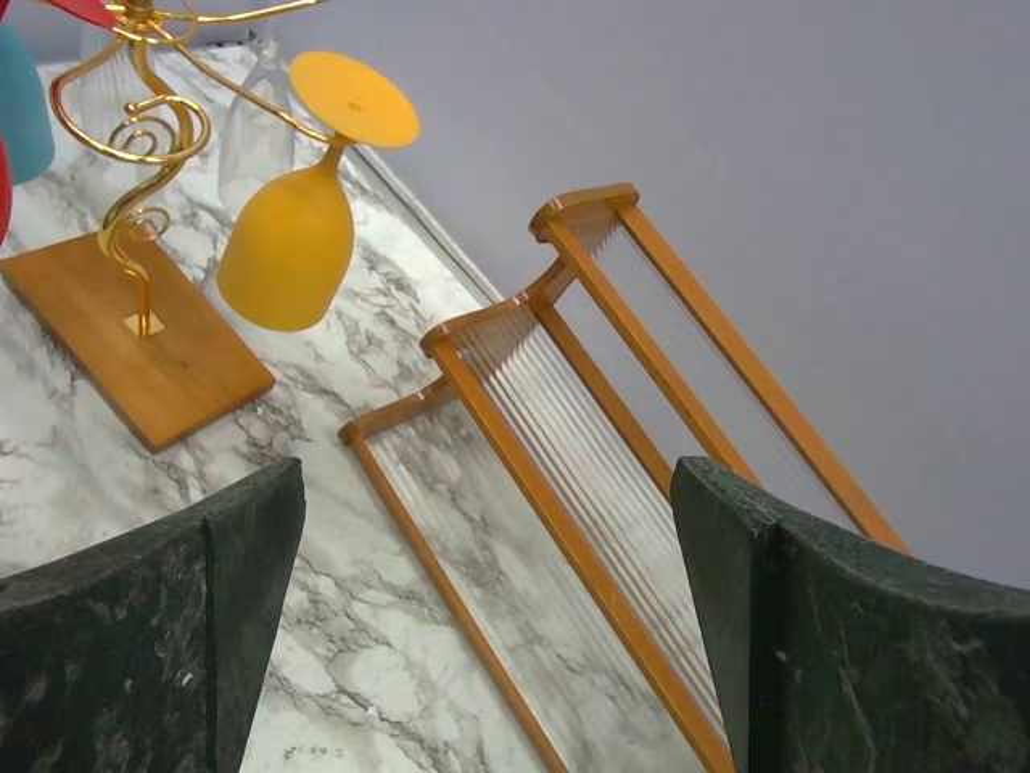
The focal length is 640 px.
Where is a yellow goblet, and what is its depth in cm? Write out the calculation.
Location: (292, 242)
Edges: (272, 328), (366, 66)
Apparent size = √((366 − 272)² + (328 − 66)²) = 278 px
Physical size ≈ 18.1 cm
Distance = focal length × physical size / apparent size = 640 × 18.1 / 278 = 41.7 cm
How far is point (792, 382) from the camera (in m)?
0.632
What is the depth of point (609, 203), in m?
0.472
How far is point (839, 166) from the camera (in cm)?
52.2
